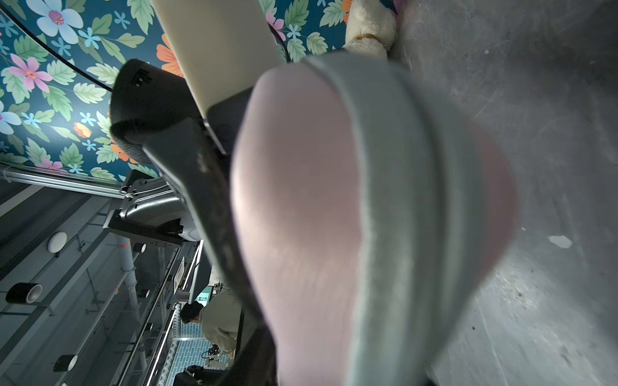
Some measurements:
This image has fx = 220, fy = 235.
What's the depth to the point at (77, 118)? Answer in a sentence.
Seen from the camera, the point at (77, 118) lies at a depth of 555mm.
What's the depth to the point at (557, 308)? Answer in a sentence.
Seen from the camera, the point at (557, 308) lies at a depth of 168mm.
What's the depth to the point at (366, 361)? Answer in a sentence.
Seen from the camera, the point at (366, 361) lies at a depth of 60mm.
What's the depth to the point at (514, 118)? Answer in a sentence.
Seen from the camera, the point at (514, 118) lies at a depth of 222mm.
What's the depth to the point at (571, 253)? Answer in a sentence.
Seen from the camera, the point at (571, 253) lies at a depth of 166mm.
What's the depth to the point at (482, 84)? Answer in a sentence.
Seen from the camera, the point at (482, 84) lies at a depth of 262mm.
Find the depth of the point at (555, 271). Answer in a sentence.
The point at (555, 271) lies at roughly 173mm from the camera.
